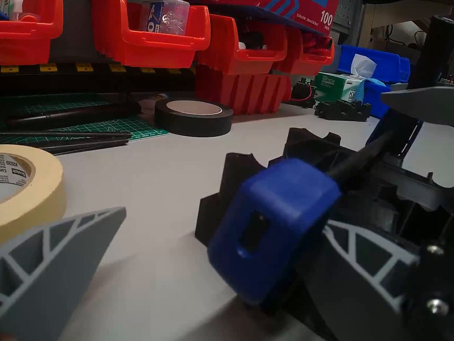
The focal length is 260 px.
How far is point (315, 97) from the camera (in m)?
0.699
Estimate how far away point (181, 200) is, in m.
0.193
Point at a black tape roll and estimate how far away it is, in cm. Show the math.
Position in the image: (185, 116)
Opposite edges: (154, 112), (231, 121)
Size in the image = √((231 - 154)² + (121 - 112)²) = 78 px
Physical size ≈ 10.2 cm
Distance = focal length × physical size / size in the image = 260 × 10.2 / 78 = 34.0 cm
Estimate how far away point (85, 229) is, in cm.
8.6
